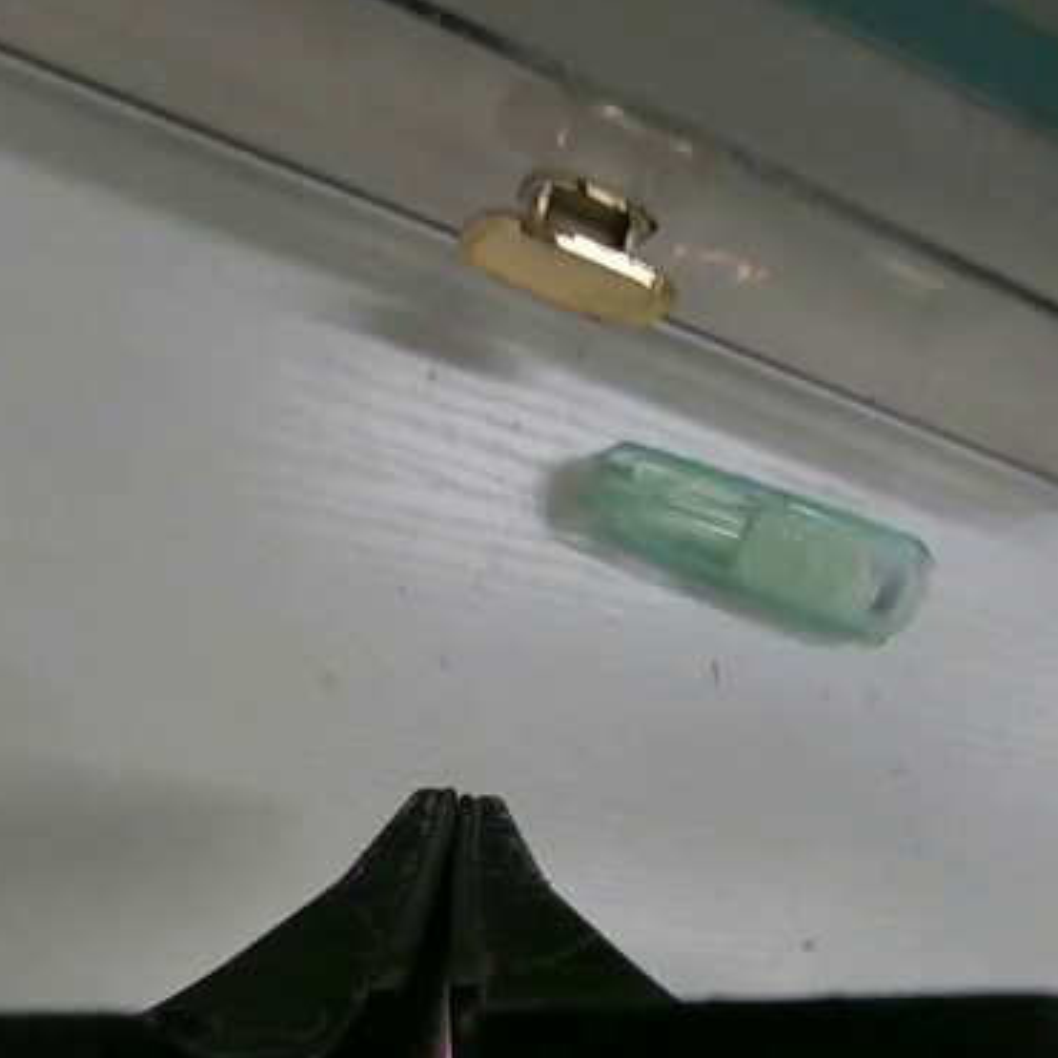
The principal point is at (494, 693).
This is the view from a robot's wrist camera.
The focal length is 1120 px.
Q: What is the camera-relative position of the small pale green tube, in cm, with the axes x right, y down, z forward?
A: (7.6, -3.1, 26.5)
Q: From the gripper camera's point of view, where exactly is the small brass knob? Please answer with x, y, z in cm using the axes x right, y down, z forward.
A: (1.2, -7.4, 18.6)
